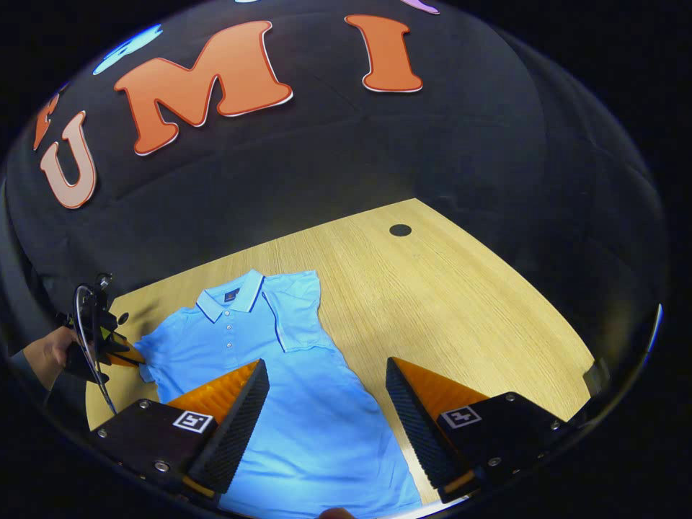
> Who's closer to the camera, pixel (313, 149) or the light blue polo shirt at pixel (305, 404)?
The light blue polo shirt at pixel (305, 404)
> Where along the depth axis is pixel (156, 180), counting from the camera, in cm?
Around 34.0 cm
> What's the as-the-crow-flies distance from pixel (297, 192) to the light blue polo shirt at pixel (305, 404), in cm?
Around 47.9 cm
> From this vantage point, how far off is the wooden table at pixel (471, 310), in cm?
Around 33.3 cm
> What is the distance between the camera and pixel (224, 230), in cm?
Around 50.9 cm
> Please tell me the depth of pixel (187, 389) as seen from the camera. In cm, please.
Around 24.8 cm
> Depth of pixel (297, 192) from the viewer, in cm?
Around 51.3 cm
